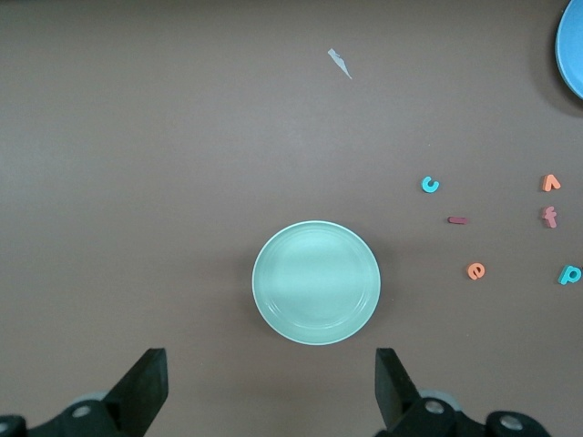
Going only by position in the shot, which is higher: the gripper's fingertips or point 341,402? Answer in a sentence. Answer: In the shot, the gripper's fingertips appear higher than point 341,402.
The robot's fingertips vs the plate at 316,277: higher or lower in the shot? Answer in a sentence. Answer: In the shot, the robot's fingertips appear lower than the plate at 316,277.
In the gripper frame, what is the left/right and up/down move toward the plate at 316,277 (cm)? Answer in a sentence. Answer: Aligning the claw with the plate at 316,277 in the gripper frame takes 4.5 cm to the right and 5.9 cm down.
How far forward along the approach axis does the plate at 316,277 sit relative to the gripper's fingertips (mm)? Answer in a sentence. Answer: Along the gripper's pointing direction, the plate at 316,277 lies ahead of the fingertips by 393 mm.
